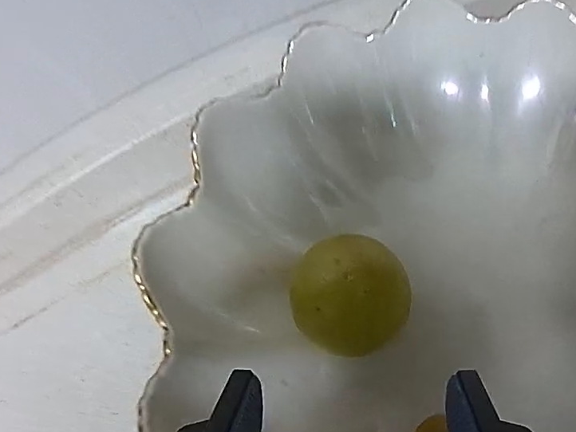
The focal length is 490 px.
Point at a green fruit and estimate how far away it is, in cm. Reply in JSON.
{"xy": [348, 293], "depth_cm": 17.6}
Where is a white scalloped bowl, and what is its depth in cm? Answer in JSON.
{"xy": [476, 146], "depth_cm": 23.8}
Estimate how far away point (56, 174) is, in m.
0.22
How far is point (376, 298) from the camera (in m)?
0.18
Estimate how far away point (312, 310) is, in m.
0.18
